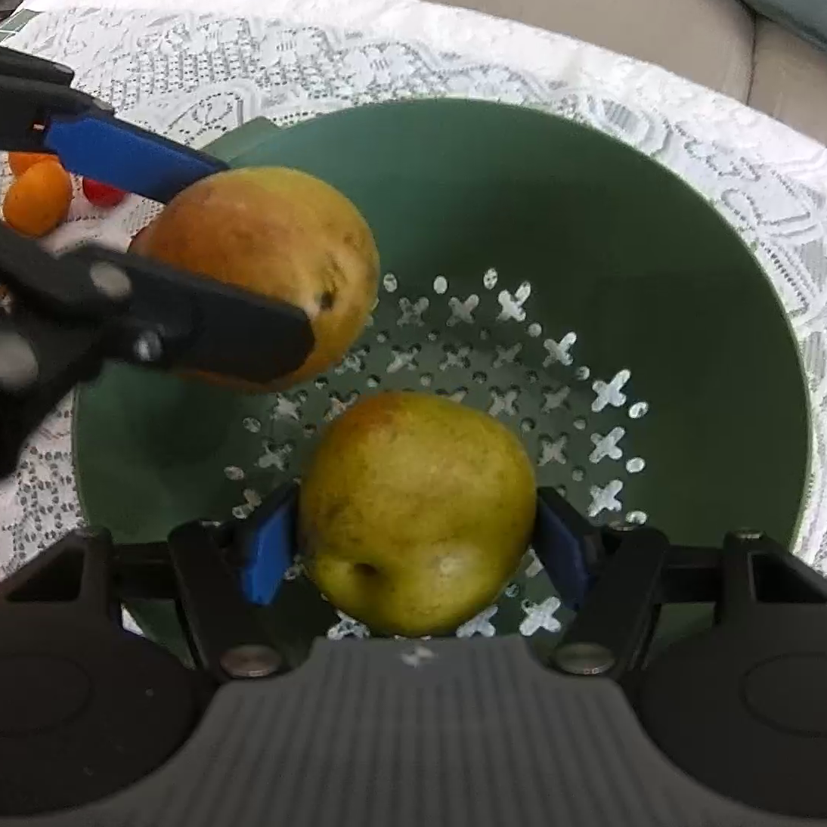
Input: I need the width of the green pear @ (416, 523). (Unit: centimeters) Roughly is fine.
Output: 5 cm
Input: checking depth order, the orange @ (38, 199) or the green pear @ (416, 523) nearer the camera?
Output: The green pear
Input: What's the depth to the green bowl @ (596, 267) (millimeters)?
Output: 203 mm
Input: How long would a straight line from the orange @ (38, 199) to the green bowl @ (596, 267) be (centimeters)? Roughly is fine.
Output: 28 cm
